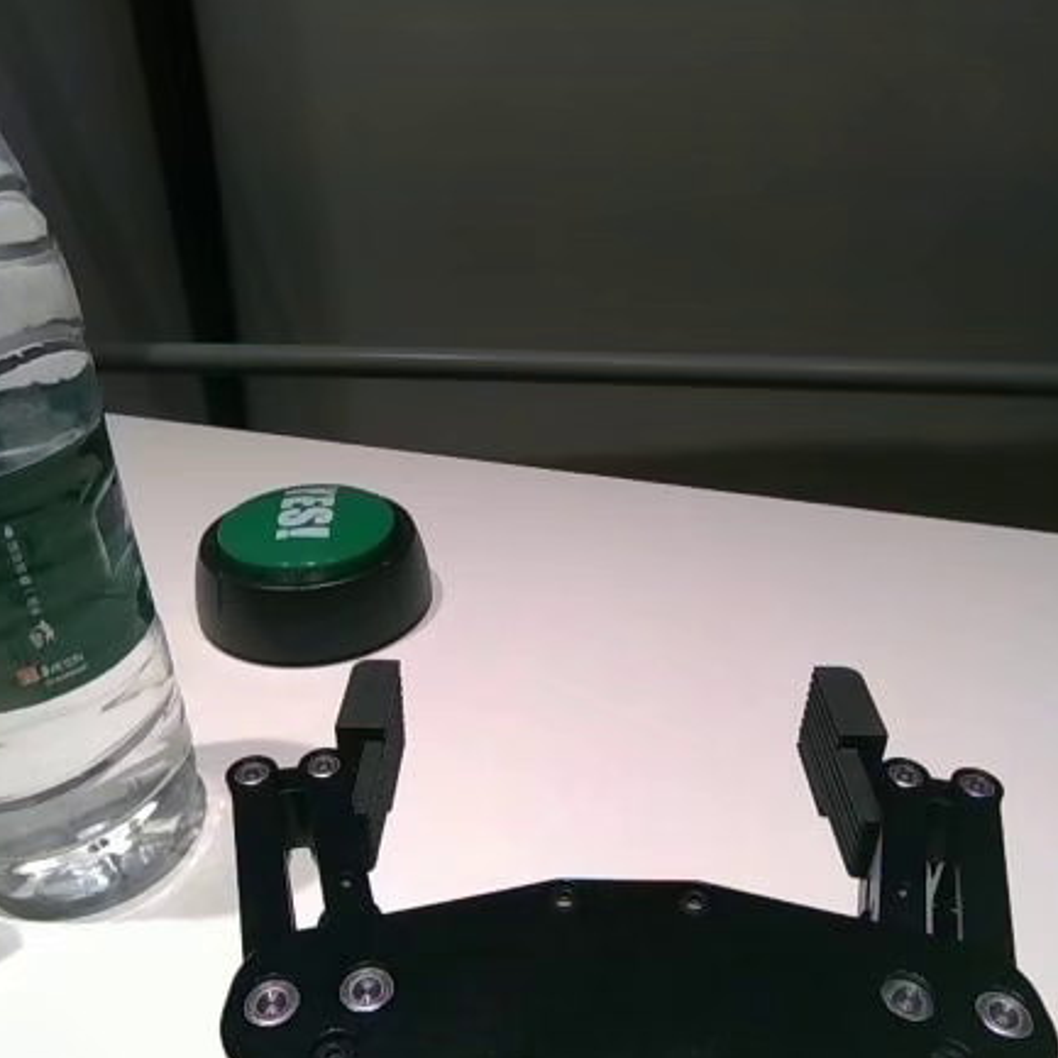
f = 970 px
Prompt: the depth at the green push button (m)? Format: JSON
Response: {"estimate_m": 0.327}

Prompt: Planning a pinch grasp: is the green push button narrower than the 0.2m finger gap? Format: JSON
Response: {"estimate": true}

